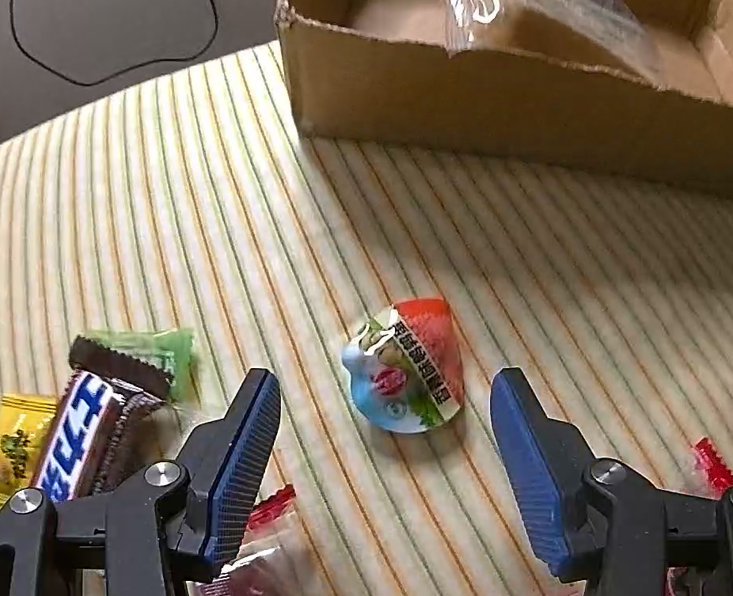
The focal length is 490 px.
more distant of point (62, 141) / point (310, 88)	Point (62, 141)
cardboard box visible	1
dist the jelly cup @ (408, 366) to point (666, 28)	300 mm
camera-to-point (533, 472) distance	84 mm
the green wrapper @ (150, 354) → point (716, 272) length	233 mm
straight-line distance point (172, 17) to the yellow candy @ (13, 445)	500 mm
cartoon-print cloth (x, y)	Not visible
